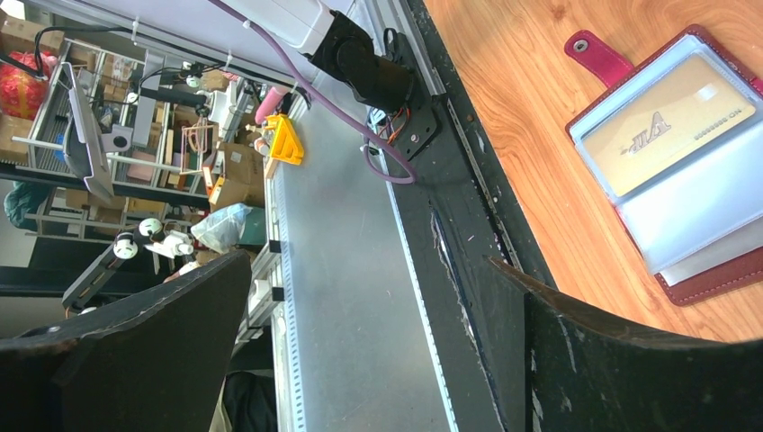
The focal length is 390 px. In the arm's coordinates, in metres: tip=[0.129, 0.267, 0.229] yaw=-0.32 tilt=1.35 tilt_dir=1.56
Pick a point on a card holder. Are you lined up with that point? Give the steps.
Card holder: pixel (690, 211)
Where the gripper would land, going straight down: (621, 294)
Offset right in the image ~ 0.055 m
Offset up in the image ~ 0.044 m
Image right, in the arm's axes = (cos(yaw), sin(yaw)) = (cos(-0.32), sin(-0.32)) = (0.949, -0.315)
Image up, in the arm's axes = (-sin(yaw), cos(yaw)) = (0.315, 0.949)
Move = offset right * image right + offset up * image up = 0.055 * (0.949, -0.315) + 0.044 * (0.315, 0.949) = (0.066, 0.024) m
Target = tip + move = (0.129, 0.267) + (0.066, 0.024) = (0.195, 0.291) m
Length of the move = sqrt(0.066**2 + 0.024**2) = 0.070 m
Lined up (within 0.02 m)? 0.070 >= 0.02, so no
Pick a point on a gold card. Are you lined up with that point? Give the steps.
Gold card: pixel (692, 105)
Where the gripper would land, going straight down: (621, 294)
Offset right in the image ~ 0.069 m
Offset up in the image ~ 0.110 m
Image right, in the arm's axes = (cos(yaw), sin(yaw)) = (cos(-0.32), sin(-0.32)) = (0.949, -0.315)
Image up, in the arm's axes = (-sin(yaw), cos(yaw)) = (0.315, 0.949)
Move = offset right * image right + offset up * image up = 0.069 * (0.949, -0.315) + 0.110 * (0.315, 0.949) = (0.100, 0.083) m
Target = tip + move = (0.129, 0.267) + (0.100, 0.083) = (0.229, 0.350) m
Length of the move = sqrt(0.100**2 + 0.083**2) = 0.130 m
Lined up (within 0.02 m)? 0.130 >= 0.02, so no
